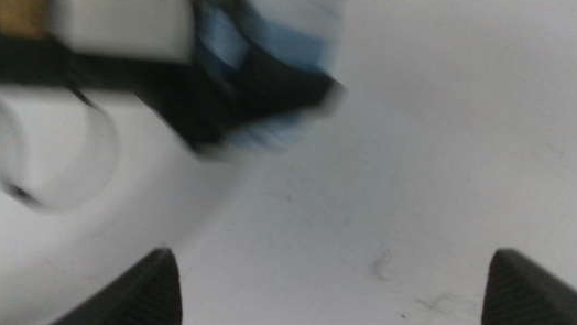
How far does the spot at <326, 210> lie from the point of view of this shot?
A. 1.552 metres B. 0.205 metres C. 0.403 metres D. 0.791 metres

C

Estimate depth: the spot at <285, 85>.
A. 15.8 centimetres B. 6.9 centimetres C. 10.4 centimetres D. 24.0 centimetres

D

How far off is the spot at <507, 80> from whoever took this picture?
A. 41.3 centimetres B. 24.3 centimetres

A

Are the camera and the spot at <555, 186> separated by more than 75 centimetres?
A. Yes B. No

B

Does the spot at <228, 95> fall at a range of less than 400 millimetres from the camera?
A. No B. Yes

B

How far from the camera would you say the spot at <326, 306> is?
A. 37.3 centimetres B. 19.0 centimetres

A

